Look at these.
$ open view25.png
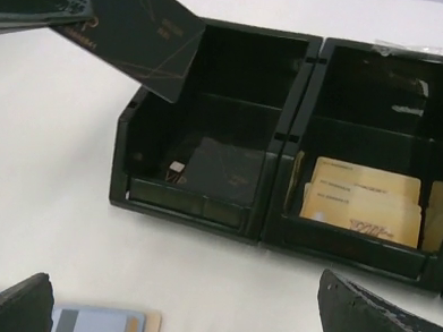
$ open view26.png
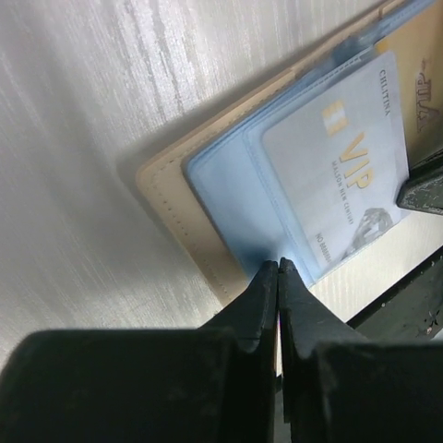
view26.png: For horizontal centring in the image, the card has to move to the left.
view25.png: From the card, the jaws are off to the right as seen in the photo.
